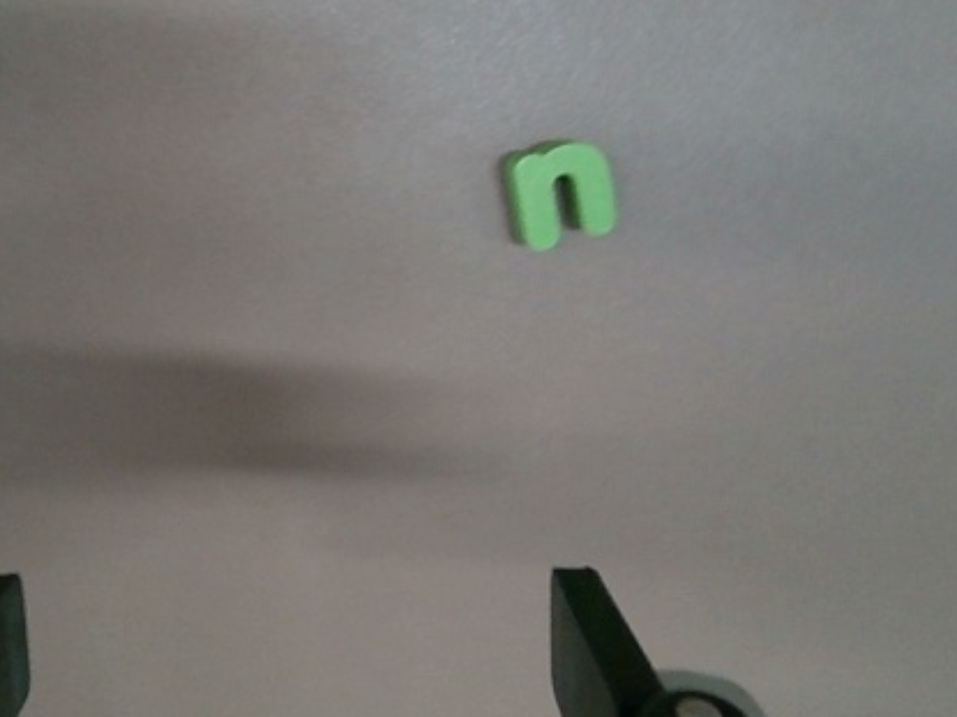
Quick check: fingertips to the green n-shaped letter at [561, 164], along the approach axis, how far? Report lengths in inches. 2.3 in.
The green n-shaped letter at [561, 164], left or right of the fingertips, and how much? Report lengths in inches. 2.5 in to the right.
